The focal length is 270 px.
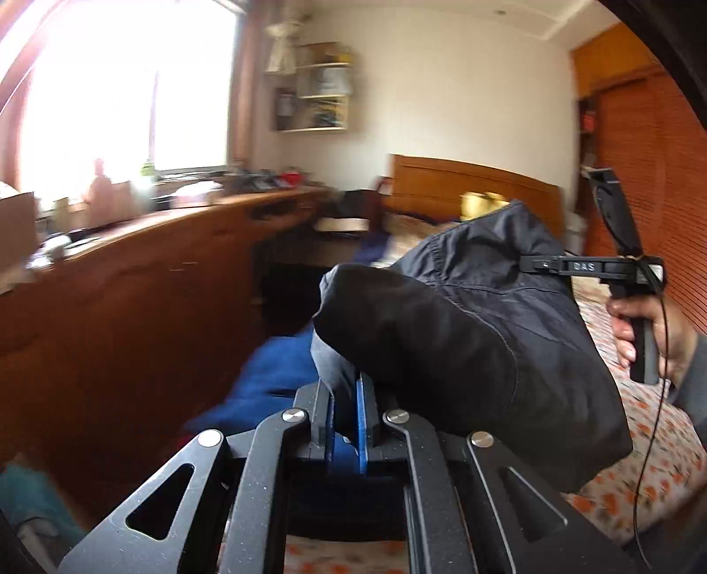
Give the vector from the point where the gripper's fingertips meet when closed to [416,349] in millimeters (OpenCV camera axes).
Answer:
(29, -13, -21)

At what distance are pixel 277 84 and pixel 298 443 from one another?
219.7 centimetres

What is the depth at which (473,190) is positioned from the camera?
169.1 centimetres

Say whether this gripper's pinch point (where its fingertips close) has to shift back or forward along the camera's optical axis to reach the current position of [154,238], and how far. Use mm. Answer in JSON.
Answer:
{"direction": "forward", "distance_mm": 391}

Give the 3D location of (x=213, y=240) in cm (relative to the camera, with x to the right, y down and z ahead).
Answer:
(-41.0, -17.8, 76.0)

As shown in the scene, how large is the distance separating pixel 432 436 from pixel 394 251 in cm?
112.6

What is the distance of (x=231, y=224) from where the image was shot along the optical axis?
84.0cm

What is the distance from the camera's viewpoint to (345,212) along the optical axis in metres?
1.743

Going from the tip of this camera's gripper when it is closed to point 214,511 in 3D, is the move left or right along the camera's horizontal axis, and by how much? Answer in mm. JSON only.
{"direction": "left", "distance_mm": 33}

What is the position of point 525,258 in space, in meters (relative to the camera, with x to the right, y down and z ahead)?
(0.199, -0.043, 0.254)

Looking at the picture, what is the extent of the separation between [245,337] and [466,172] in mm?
1772

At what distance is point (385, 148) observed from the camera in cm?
179.1

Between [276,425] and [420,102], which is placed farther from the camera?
[420,102]

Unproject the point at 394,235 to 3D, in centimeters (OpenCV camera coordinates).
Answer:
(25.6, -33.6, 141.7)

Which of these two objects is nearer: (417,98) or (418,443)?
(418,443)

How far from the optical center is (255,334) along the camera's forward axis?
43.20 inches

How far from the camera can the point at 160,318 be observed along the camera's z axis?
57.7 centimetres

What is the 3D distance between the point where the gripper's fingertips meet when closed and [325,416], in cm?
4.9

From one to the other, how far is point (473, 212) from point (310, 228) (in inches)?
41.24

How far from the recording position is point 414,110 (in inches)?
63.77

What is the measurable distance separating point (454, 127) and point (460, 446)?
2155 millimetres

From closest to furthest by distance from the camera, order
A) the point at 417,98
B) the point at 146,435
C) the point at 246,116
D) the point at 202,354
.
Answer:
the point at 146,435
the point at 202,354
the point at 246,116
the point at 417,98

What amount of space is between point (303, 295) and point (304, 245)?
34.0cm

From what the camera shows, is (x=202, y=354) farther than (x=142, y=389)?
Yes

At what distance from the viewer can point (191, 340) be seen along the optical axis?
2.327 feet

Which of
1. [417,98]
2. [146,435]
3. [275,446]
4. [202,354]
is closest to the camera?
[275,446]

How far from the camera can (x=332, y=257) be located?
4.191 feet
